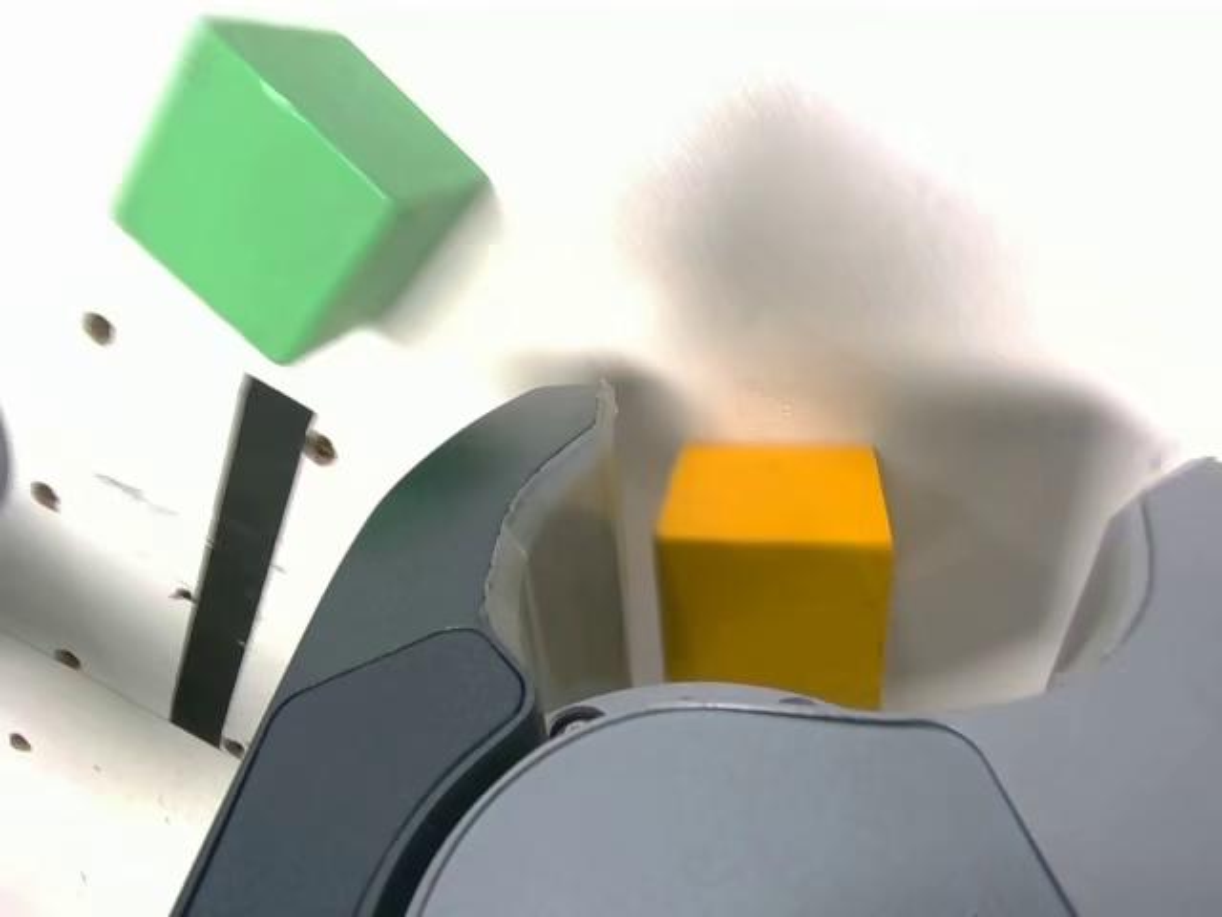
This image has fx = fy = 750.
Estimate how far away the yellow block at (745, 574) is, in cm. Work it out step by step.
Real size ≈ 3.7 cm
Endpoints: (660, 573), (891, 578)
Apparent size = √((891 − 660)² + (578 − 573)²) = 231 px
Distance from the camera = focal length × real size / apparent size = 750 × 3.7 / 231 = 12.0 cm
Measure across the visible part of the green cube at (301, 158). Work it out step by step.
Real size ≈ 5.4 cm
Endpoints: (187, 286), (379, 71)
Apparent size = √((379 − 187)² + (286 − 71)²) = 288 px
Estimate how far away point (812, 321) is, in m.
0.147
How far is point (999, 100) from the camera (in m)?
0.124
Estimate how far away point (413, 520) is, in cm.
9.1
